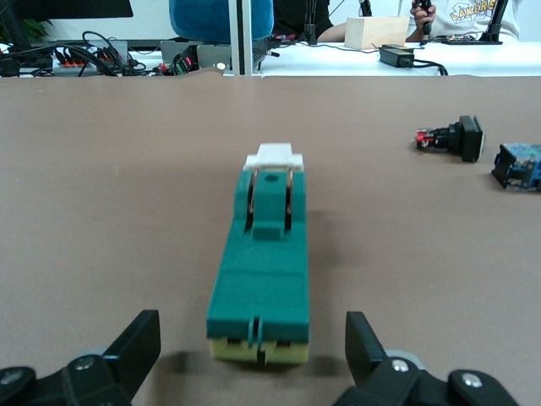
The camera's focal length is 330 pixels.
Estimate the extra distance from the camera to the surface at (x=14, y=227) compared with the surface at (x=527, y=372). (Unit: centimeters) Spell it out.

nine centimetres

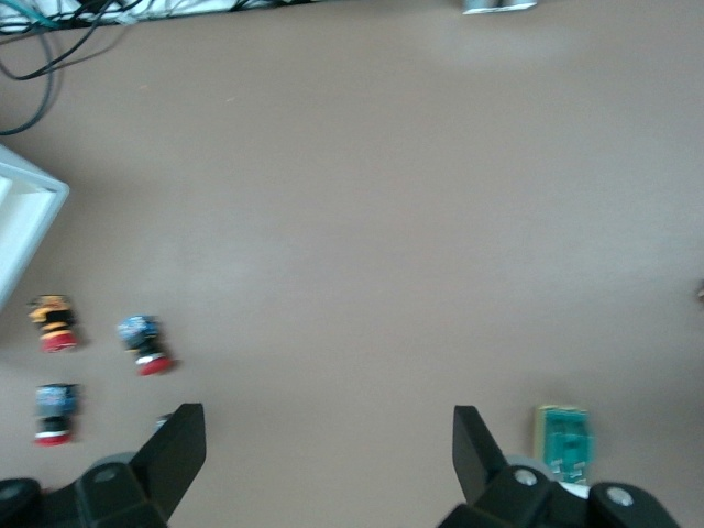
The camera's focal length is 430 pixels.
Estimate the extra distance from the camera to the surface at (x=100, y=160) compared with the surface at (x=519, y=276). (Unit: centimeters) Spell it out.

ten centimetres

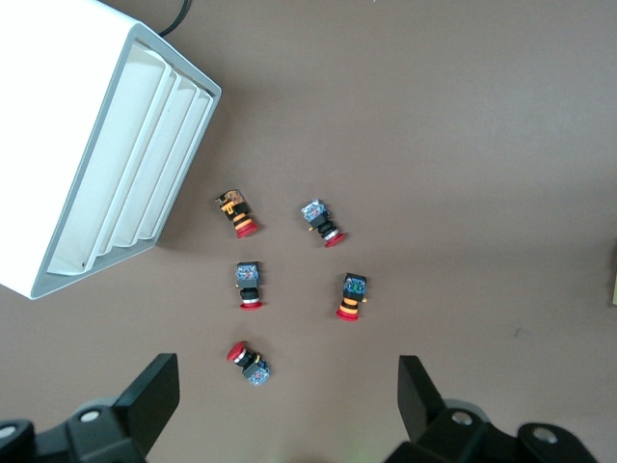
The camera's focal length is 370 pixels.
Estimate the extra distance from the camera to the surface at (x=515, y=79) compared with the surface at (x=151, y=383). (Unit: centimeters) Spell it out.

forty-six centimetres

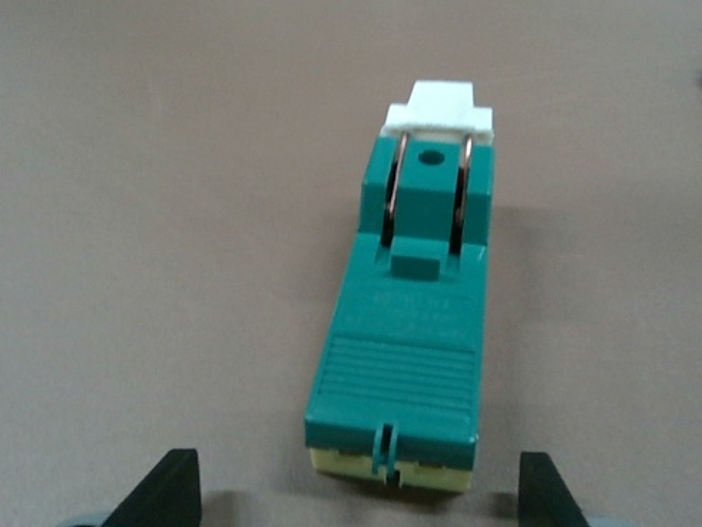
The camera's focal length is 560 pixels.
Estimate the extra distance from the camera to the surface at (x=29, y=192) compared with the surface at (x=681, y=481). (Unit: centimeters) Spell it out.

eleven centimetres

